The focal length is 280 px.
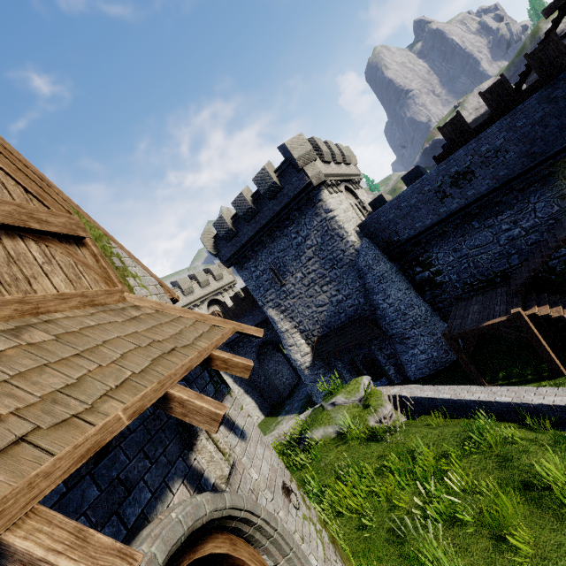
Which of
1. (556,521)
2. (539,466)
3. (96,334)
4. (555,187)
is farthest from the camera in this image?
(555,187)

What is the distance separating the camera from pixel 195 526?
8.21ft

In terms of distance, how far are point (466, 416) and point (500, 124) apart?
13.3 m

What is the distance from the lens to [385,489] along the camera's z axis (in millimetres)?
6004

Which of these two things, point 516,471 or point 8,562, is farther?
point 516,471

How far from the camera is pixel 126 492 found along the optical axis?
2381 millimetres

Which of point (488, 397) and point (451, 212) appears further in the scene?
point (451, 212)

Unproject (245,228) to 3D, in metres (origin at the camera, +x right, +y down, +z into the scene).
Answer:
(-2.80, -4.05, 21.09)

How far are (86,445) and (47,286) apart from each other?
7.60 ft

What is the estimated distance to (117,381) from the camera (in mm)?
2146

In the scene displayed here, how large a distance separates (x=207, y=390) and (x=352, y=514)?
4706 mm

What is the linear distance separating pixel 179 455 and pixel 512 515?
5081 millimetres

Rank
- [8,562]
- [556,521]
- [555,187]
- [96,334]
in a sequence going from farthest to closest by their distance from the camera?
[555,187] → [556,521] → [96,334] → [8,562]

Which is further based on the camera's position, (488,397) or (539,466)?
(488,397)

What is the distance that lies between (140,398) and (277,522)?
8.97ft

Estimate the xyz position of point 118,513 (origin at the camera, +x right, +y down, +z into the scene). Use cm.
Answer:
(-129, 182, 223)

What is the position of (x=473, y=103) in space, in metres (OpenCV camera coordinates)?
(48.28, -45.59, 71.69)

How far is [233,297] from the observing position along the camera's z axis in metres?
28.2

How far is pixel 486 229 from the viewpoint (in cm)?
1541

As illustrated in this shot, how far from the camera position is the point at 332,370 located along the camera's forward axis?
22016 millimetres

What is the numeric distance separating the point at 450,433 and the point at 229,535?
5664mm

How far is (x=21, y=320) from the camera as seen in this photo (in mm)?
2412

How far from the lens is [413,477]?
20.3 feet
